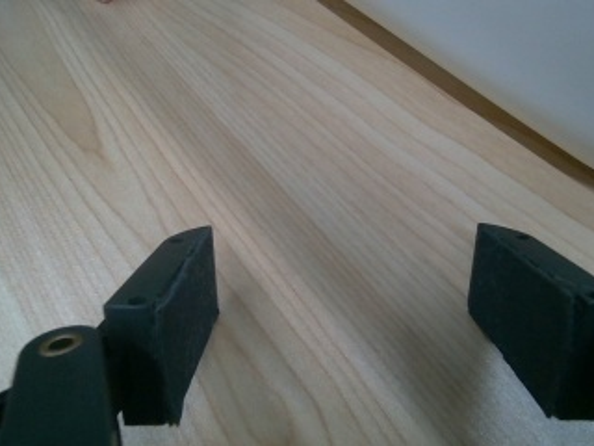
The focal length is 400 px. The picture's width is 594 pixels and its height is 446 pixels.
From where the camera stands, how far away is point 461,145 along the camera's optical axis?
0.131 meters

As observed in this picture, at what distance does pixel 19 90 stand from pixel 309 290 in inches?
5.18

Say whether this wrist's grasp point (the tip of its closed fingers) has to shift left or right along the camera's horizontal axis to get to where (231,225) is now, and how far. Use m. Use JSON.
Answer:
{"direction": "left", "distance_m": 0.031}

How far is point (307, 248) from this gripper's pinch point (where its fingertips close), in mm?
10

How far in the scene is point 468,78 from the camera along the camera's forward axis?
130 millimetres

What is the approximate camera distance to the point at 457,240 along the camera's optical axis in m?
0.113

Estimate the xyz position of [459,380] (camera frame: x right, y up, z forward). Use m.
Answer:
(0.039, -0.037, 0.095)

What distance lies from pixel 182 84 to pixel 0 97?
0.215 ft

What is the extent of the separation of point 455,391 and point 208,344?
0.199ft

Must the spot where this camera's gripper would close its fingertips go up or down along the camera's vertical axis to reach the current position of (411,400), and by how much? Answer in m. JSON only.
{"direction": "down", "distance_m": 0.035}

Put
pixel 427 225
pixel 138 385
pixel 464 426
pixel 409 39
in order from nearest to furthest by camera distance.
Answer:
pixel 138 385, pixel 464 426, pixel 427 225, pixel 409 39

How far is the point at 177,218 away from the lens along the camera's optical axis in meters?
0.120

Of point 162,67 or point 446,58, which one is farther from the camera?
point 162,67

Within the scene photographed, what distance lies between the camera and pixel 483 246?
0.275ft

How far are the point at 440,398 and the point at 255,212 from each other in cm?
6.9

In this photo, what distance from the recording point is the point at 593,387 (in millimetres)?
61

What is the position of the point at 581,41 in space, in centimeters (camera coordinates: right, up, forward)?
(6.9, 4.4, 9.5)

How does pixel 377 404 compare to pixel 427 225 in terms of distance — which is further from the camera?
pixel 427 225

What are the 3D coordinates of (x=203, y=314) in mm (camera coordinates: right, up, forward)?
(-19, -18, 81)

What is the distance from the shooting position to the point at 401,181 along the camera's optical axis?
0.124 metres

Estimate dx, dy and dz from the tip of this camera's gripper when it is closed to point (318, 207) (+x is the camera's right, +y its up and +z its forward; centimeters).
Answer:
(-0.6, 1.1, 0.9)

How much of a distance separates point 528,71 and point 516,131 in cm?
2.6

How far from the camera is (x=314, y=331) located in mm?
102

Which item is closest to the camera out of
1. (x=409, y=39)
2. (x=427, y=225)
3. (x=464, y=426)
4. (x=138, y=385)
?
(x=138, y=385)

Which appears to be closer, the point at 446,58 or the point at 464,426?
the point at 464,426

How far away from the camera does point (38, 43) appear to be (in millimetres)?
164

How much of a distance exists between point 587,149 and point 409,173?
5.0 centimetres
